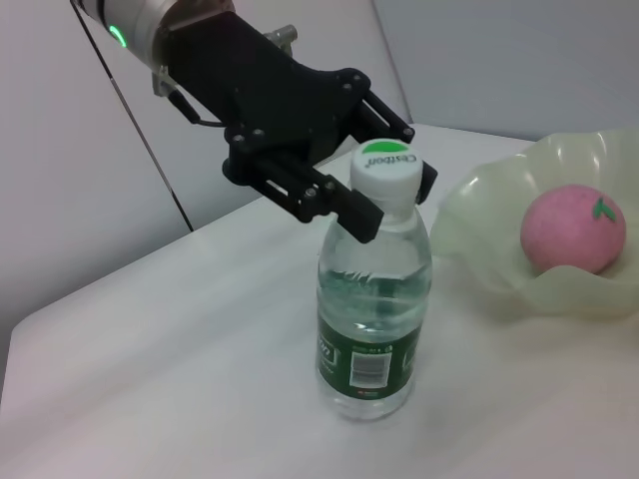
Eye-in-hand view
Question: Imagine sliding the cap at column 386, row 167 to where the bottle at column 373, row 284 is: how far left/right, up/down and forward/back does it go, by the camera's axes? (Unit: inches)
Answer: 0.2 in left, 2.3 in down, 1.0 in forward.

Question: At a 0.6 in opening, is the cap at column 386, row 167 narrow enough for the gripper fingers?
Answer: No.

